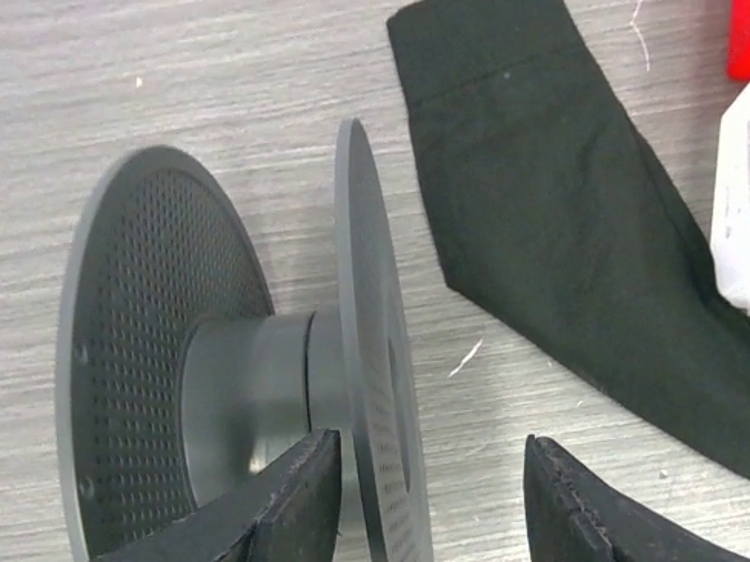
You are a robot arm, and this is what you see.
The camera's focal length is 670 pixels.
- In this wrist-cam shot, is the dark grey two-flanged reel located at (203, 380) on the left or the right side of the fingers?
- left
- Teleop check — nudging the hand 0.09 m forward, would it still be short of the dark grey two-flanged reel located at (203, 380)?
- no
